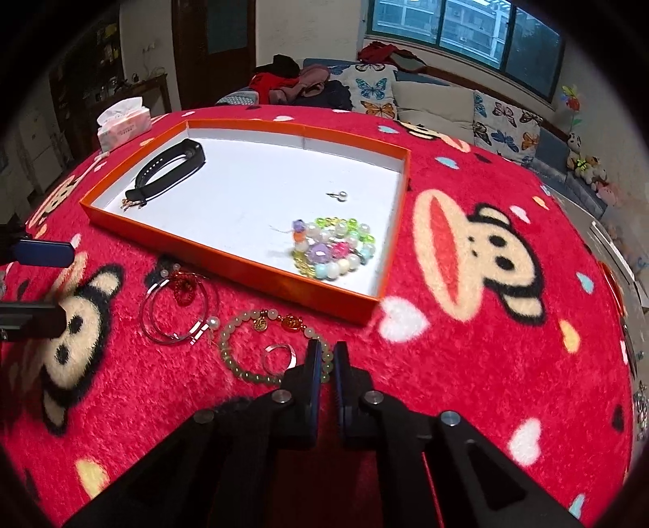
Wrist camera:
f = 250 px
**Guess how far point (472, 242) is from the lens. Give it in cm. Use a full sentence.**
Point (472, 242) appears at a camera distance of 18.5 cm.

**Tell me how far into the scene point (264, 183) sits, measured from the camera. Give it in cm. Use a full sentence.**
Looking through the camera, point (264, 183) is about 20.9 cm away.

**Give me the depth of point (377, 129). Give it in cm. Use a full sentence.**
The distance between the lens and point (377, 129) is 31.6 cm.

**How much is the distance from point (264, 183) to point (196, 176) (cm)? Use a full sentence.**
In the real scene, point (264, 183) and point (196, 176) are separated by 8.0 cm, point to point.

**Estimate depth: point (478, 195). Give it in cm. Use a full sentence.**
Point (478, 195) is at a depth of 22.8 cm.

